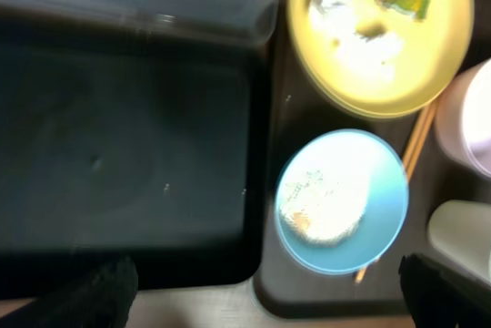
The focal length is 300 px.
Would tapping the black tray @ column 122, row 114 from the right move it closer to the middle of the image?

no

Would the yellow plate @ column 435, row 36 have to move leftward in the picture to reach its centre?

yes

